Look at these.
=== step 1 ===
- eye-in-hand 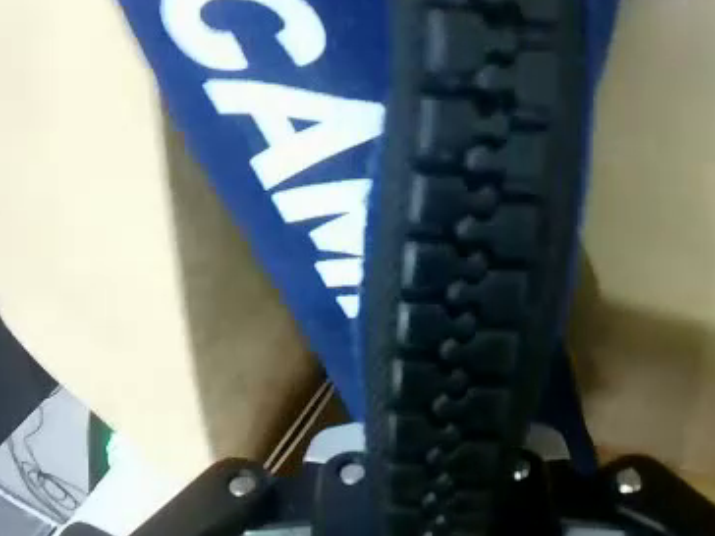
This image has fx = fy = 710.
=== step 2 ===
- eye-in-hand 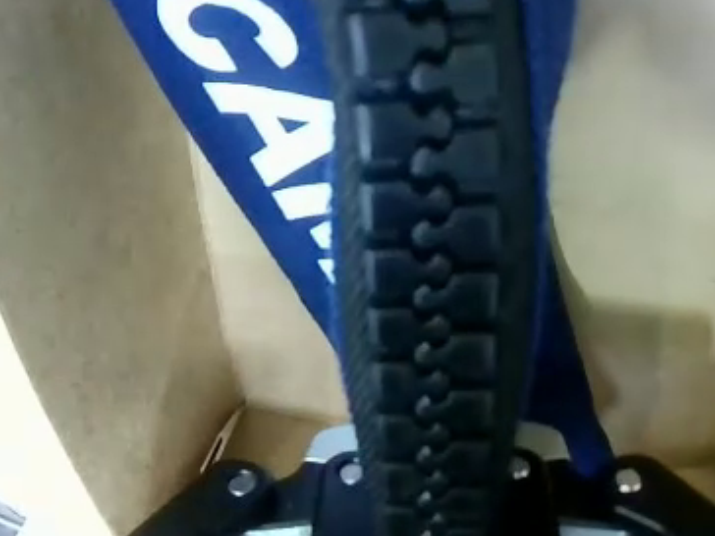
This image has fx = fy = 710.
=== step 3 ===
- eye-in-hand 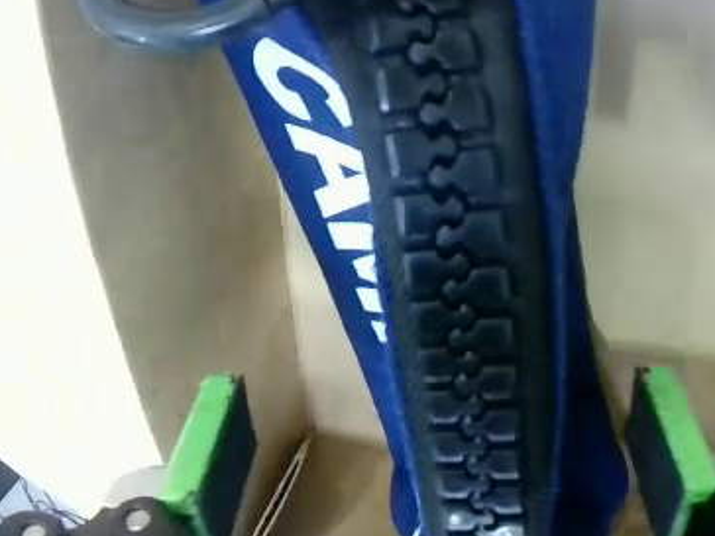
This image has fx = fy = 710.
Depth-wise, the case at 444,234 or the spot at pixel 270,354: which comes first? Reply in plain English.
In this photo, of the case at 444,234 and the spot at pixel 270,354, the one closer to the camera is the case at 444,234.
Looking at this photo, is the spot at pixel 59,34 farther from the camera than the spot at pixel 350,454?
no
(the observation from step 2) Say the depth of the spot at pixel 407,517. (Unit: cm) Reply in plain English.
The z-distance from the camera to the spot at pixel 407,517 is 8.3 centimetres.
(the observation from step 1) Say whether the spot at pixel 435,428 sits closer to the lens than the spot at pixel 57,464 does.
yes
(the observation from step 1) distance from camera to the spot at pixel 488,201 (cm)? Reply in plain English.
The spot at pixel 488,201 lies at roughly 6.6 centimetres from the camera.
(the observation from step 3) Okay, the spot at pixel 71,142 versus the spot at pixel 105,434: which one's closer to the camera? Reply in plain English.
Checking the spot at pixel 71,142 against the spot at pixel 105,434, the one with less depth is the spot at pixel 71,142.
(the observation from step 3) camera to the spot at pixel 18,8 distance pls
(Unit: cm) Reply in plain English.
The spot at pixel 18,8 lies at roughly 12.1 centimetres from the camera.
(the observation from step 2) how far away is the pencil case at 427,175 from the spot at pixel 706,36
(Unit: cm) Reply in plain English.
The 3D distance between the spot at pixel 706,36 and the pencil case at 427,175 comes to 12.0 centimetres.
